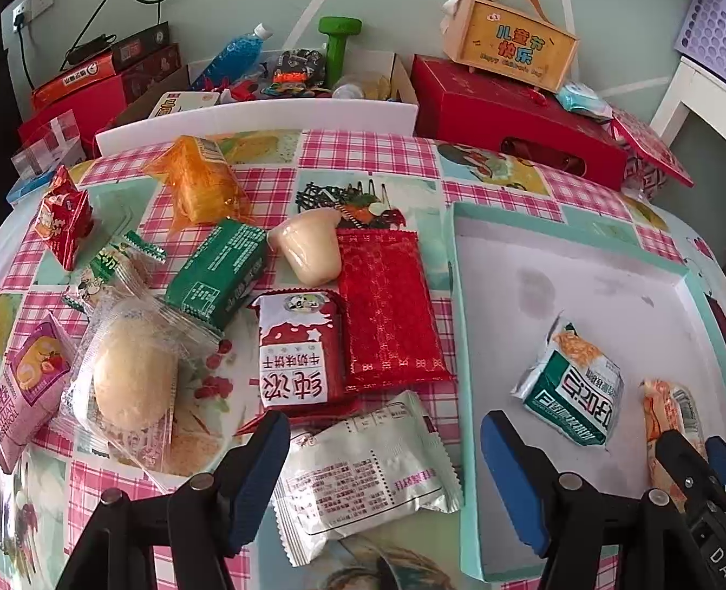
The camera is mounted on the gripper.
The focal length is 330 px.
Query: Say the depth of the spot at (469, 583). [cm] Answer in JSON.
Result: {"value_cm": 11.1}
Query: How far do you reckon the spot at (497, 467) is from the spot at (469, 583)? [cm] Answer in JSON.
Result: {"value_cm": 9.1}
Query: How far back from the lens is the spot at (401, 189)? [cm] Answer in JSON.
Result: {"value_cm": 26.9}
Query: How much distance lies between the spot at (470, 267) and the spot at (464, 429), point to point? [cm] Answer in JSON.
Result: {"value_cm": 11.4}
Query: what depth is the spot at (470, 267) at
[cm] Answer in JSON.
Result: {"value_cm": 22.3}
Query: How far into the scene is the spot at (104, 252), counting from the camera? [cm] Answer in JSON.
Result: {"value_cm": 18.9}
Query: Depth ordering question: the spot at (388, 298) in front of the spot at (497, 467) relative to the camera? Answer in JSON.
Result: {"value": false}
